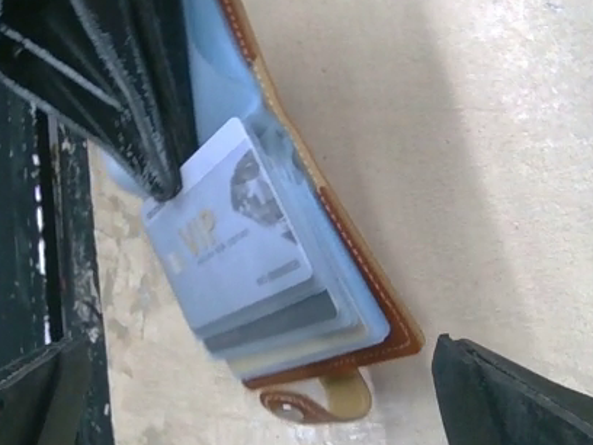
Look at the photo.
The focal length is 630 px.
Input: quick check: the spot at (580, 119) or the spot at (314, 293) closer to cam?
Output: spot at (314, 293)
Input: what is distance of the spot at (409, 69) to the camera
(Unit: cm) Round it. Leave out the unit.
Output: 27
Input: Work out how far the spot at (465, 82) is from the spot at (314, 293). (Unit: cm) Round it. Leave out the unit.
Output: 12
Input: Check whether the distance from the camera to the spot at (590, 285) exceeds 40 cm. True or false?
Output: False
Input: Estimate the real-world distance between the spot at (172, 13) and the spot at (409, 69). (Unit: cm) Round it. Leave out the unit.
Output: 11
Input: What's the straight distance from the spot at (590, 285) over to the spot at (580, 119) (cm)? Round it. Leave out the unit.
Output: 6
